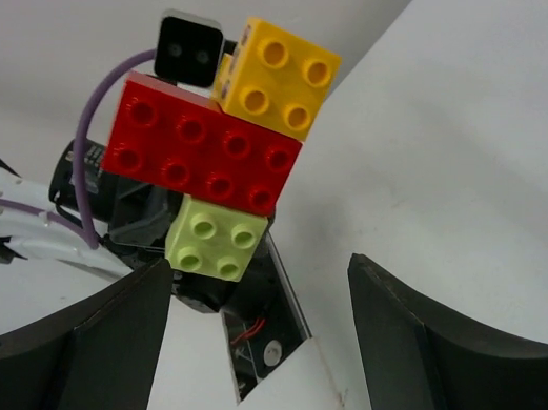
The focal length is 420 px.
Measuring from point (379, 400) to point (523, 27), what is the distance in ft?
1.513

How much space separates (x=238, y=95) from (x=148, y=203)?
86mm

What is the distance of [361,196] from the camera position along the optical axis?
1.629 feet

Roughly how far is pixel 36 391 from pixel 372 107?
1.808ft

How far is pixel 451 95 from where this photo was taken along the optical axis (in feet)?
1.514

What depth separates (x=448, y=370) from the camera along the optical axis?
0.064 meters

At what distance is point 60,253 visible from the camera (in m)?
0.470

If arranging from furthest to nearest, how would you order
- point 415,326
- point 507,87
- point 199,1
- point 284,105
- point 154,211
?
point 199,1, point 507,87, point 154,211, point 284,105, point 415,326

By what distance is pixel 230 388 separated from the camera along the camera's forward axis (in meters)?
0.504

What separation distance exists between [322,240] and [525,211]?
0.231 m

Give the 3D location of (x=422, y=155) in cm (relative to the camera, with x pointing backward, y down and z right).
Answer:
(-45.3, -5.4, 16.2)

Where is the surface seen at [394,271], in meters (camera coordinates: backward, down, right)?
(-0.406, 0.066, 0.118)

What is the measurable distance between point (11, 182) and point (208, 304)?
24.3 cm

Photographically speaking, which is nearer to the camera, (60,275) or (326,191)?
(326,191)

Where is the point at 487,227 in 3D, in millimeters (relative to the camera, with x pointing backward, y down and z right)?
(-354, 19, 183)

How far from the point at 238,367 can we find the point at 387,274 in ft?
1.451

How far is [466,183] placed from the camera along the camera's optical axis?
15.43 inches

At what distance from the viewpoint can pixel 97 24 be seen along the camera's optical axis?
587 mm

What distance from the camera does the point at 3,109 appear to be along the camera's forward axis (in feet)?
2.014

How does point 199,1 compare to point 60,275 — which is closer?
point 199,1

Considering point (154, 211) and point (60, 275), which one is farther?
point (60, 275)

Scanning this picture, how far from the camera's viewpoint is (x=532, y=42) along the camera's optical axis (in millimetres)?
412

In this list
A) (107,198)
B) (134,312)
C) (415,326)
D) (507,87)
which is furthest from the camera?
(507,87)
